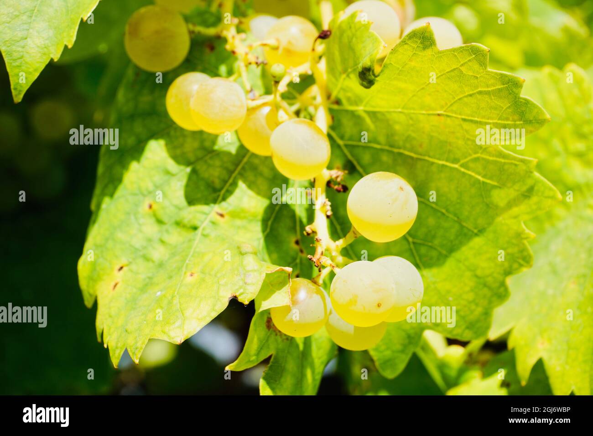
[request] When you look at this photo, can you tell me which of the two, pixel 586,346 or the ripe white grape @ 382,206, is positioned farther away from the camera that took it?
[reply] pixel 586,346
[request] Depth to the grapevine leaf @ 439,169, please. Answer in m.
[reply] 0.227 meters
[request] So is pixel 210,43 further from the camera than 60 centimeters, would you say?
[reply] no
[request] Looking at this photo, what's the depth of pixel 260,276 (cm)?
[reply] 20.1 centimeters
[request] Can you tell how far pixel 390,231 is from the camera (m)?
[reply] 0.200 meters
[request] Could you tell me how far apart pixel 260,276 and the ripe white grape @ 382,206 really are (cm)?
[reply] 3.2 centimeters
